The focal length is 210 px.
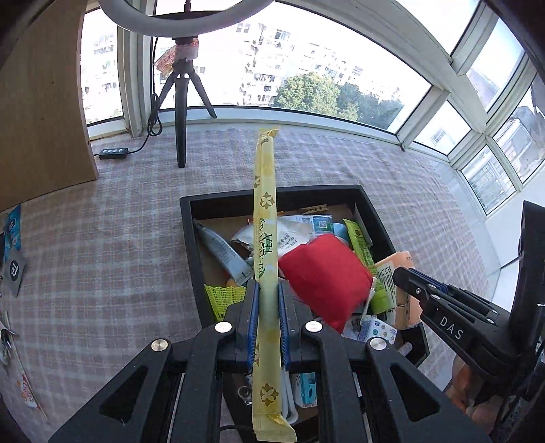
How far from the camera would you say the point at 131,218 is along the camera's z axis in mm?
266

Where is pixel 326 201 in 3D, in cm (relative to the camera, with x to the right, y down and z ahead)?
(10.1, -5.1, 35.6)

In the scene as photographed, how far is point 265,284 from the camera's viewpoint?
0.380ft

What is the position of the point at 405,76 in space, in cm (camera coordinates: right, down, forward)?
(41.9, -47.6, 40.6)

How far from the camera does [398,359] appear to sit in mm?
53

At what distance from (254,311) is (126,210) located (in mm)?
286

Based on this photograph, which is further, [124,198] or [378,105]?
[378,105]

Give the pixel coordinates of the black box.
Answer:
(191, 238)

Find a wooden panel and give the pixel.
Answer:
[37, 112]

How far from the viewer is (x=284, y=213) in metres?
0.33

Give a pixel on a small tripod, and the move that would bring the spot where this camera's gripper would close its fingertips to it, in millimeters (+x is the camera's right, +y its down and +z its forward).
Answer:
(180, 112), offset (-140, -220, 141)

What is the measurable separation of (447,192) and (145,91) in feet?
3.53

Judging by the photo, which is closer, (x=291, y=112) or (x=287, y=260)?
(x=287, y=260)

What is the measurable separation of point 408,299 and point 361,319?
0.07 meters

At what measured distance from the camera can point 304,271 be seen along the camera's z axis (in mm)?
207

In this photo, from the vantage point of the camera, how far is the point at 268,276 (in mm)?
118

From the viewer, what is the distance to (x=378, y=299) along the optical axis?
0.25 meters

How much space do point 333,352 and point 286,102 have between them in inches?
21.55

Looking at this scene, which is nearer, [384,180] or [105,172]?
[105,172]

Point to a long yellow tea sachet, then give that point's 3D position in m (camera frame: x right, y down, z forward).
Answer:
(264, 218), at (-0.003, -0.008, 0.134)

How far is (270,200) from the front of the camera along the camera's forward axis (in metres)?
0.14
